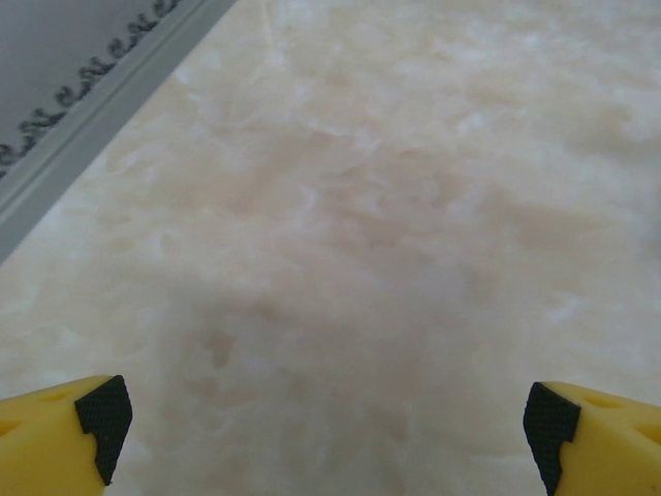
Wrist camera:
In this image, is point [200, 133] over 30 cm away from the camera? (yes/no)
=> No
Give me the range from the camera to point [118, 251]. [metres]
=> Roughly 0.178 m.
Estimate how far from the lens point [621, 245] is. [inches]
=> 6.9 in or so.
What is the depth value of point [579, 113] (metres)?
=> The depth is 0.214 m.
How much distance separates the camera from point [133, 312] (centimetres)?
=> Its depth is about 16.4 cm.
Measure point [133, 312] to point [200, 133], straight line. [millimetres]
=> Just about 100 mm.
